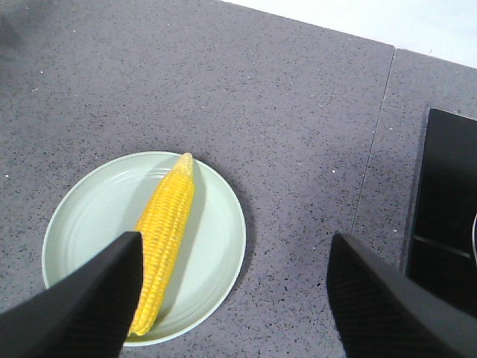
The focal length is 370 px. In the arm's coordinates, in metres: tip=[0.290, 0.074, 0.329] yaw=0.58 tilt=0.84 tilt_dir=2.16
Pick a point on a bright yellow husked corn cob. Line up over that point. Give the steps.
Bright yellow husked corn cob: at (161, 224)
Where the gripper would land: (234, 323)
Error right in the image ~ -0.070 m
Error up in the image ~ 0.082 m
Image right, in the arm's axes = (cos(yaw), sin(yaw)) = (cos(0.58), sin(0.58)) = (0.836, 0.548)
Image up, in the arm's axes = (-sin(yaw), cos(yaw)) = (-0.548, 0.836)
Move = error right * image right + error up * image up = -0.070 * (0.836, 0.548) + 0.082 * (-0.548, 0.836) = (-0.103, 0.030) m
Goal = tip + move = (0.290, 0.074) + (-0.103, 0.030) = (0.187, 0.104) m
Distance to move = sqrt((-0.103)**2 + 0.030**2) = 0.107 m
Already lined up (within 0.02 m)? 0.107 >= 0.02, so no
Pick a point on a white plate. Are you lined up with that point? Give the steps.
White plate: at (103, 206)
Where the gripper would land: (234, 323)
Error right in the image ~ -0.142 m
Error up in the image ~ 0.113 m
Image right, in the arm's axes = (cos(yaw), sin(yaw)) = (cos(0.58), sin(0.58)) = (0.836, 0.548)
Image up, in the arm's axes = (-sin(yaw), cos(yaw)) = (-0.548, 0.836)
Move = error right * image right + error up * image up = -0.142 * (0.836, 0.548) + 0.113 * (-0.548, 0.836) = (-0.181, 0.017) m
Goal = tip + move = (0.290, 0.074) + (-0.181, 0.017) = (0.109, 0.091) m
Distance to move = sqrt((-0.181)**2 + 0.017**2) = 0.182 m
Lined up (within 0.02 m)? 0.182 >= 0.02, so no
